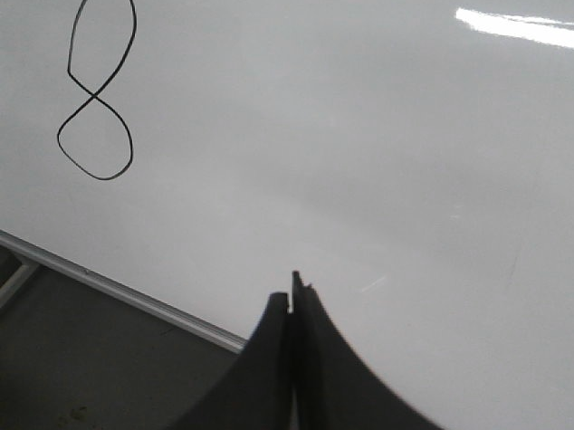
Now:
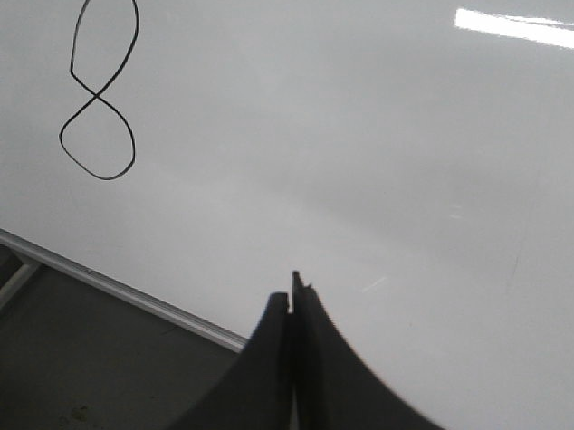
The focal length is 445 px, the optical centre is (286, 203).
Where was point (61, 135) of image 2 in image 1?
[58, 135]
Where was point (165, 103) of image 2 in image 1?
[163, 103]
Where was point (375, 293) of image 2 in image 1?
[373, 293]
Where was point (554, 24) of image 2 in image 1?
[552, 24]
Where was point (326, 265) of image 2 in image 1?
[324, 265]
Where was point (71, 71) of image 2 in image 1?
[69, 71]
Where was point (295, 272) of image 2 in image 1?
[295, 273]
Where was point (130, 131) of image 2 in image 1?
[128, 131]
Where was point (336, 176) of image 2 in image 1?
[334, 176]
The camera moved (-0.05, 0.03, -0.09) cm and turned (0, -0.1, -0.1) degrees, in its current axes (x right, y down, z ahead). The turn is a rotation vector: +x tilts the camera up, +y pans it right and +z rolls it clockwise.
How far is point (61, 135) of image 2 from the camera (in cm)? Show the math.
Match in image 1: (58, 135)
Lens distortion: small
Corrected for the turn = (58, 135) rotated by (0, 0.1, 0.1) degrees = (59, 135)
Shift in x = 59 - 61 = -2 px, too small to triangulate
Estimated depth ~ 41.6 cm
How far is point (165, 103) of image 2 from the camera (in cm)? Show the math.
Match in image 1: (163, 103)
Lens distortion: small
Corrected for the turn = (163, 103) rotated by (0, 0.1, 0.1) degrees = (164, 103)
Shift in x = 164 - 165 = -1 px, too small to triangulate
Estimated depth ~ 36.0 cm
